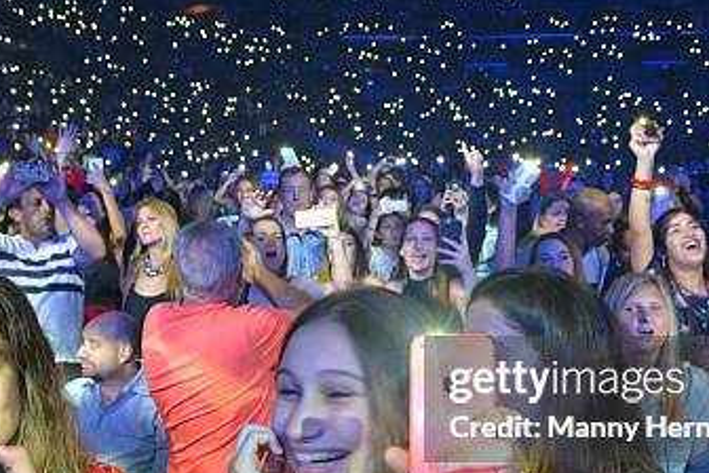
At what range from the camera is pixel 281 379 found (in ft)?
5.17

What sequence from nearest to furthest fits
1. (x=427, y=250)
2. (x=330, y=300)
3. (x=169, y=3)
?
1. (x=330, y=300)
2. (x=427, y=250)
3. (x=169, y=3)

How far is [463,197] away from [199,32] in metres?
14.7

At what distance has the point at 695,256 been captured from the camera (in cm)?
424

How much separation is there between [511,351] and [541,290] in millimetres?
239

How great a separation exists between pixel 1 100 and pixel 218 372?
49.4ft

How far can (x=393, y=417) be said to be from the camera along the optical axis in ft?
5.04

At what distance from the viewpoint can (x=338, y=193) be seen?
7486mm

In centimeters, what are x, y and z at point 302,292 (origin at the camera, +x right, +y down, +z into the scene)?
(-23, 25, 467)

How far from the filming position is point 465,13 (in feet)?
74.5

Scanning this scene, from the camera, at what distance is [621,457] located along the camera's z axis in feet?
5.68

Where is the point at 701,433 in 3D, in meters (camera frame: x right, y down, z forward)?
(0.74, 0.42, 2.28)

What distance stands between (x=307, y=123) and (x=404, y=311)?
1996 cm

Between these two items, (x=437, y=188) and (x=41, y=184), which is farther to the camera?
(x=437, y=188)

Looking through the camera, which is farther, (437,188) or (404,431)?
(437,188)

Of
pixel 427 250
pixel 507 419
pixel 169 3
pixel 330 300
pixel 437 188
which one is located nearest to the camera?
pixel 507 419

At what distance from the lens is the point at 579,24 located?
72.7 ft

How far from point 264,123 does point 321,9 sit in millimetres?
2727

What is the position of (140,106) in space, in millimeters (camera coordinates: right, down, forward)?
(-4003, -2423, 19482)

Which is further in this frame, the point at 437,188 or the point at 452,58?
the point at 452,58

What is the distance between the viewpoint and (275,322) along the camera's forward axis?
306 cm

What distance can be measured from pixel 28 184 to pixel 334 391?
144 inches

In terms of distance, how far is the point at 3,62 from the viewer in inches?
675
